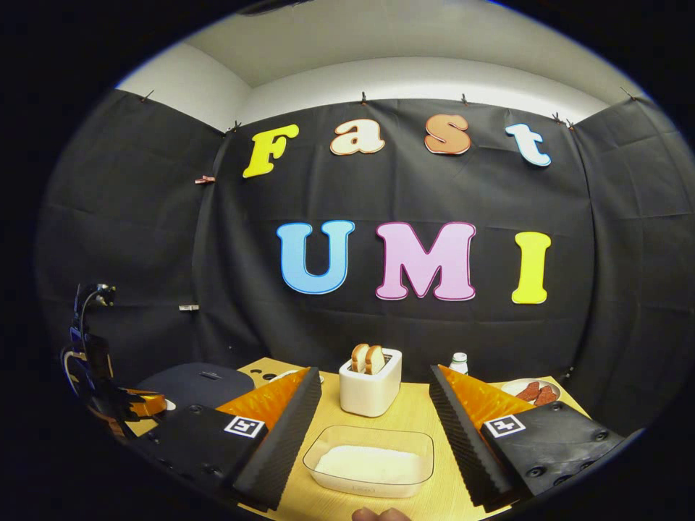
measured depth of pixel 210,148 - 94.9 centimeters
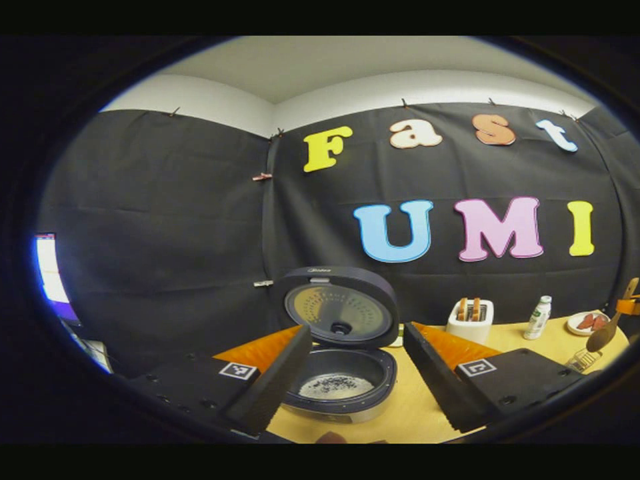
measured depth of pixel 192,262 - 87.1 centimeters
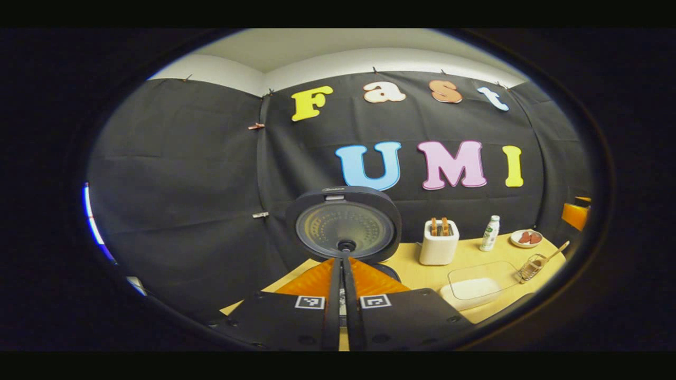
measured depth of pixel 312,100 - 91.4 centimeters
